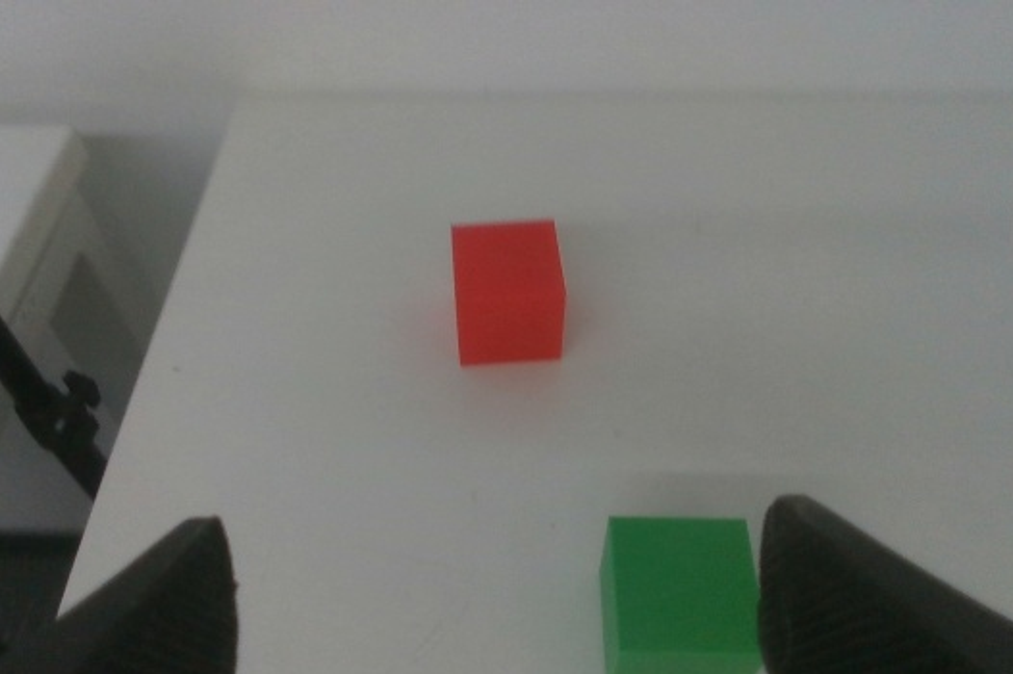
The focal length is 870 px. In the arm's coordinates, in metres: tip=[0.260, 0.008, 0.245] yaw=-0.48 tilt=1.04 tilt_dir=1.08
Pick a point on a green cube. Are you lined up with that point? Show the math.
Green cube: pixel (680, 590)
Where the gripper would land, going straight down: below the image
Error right in the image ≈ 0.067 m
Error up in the image ≈ 0.074 m
Image right, in the arm's axes = (cos(yaw), sin(yaw)) = (cos(-0.48), sin(-0.48)) = (0.887, -0.462)
Image up, in the arm's axes = (-sin(yaw), cos(yaw)) = (0.462, 0.887)
Move = error right * image right + error up * image up = 0.067 * (0.887, -0.462) + 0.074 * (0.462, 0.887) = (0.094, 0.035) m
Goal = tip + move = (0.260, 0.008) + (0.094, 0.035) = (0.354, 0.043) m
Length of the move = sqrt(0.094^2 + 0.035^2) = 0.100 m
Lined up (within 0.02 m)? 0.100 >= 0.02, so no
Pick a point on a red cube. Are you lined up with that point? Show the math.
Red cube: pixel (505, 251)
Where the gripper would land, going straight down: below the image
Error right in the image ≈ 0.011 m
Error up in the image ≈ 0.245 m
Image right, in the arm's axes = (cos(yaw), sin(yaw)) = (cos(-0.48), sin(-0.48)) = (0.887, -0.462)
Image up, in the arm's axes = (-sin(yaw), cos(yaw)) = (0.462, 0.887)
Move = error right * image right + error up * image up = 0.011 * (0.887, -0.462) + 0.245 * (0.462, 0.887) = (0.123, 0.212) m
Goal = tip + move = (0.260, 0.008) + (0.123, 0.212) = (0.383, 0.220) m
Length of the move = sqrt(0.123^2 + 0.212^2) = 0.245 m
Lined up (within 0.02 m)? 0.245 >= 0.02, so no
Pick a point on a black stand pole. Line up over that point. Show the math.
Black stand pole: pixel (56, 414)
Where the gripper would land, going straight down: below the image
Error right in the image ≈ -0.233 m
Error up in the image ≈ 0.223 m
Image right, in the arm's axes = (cos(yaw), sin(yaw)) = (cos(-0.48), sin(-0.48)) = (0.887, -0.462)
Image up, in the arm's axes = (-sin(yaw), cos(yaw)) = (0.462, 0.887)
Move = error right * image right + error up * image up = -0.233 * (0.887, -0.462) + 0.223 * (0.462, 0.887) = (-0.104, 0.305) m
Goal = tip + move = (0.260, 0.008) + (-0.104, 0.305) = (0.156, 0.313) m
Length of the move = sqrt((-0.104)^2 + 0.305^2) = 0.322 m
Already lined up (within 0.02 m)? 0.322 >= 0.02, so no
